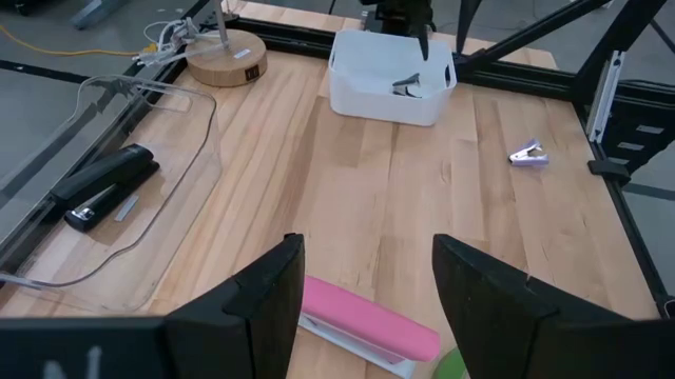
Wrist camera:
Does moving the black stapler at (111, 178) to the image centre require decreasing its x-coordinate? No.
After a 180-degree roll of the camera about its lens axis, is the black stapler at (111, 178) pictured to the left or right of the pink stapler at (394, 342)? Right.
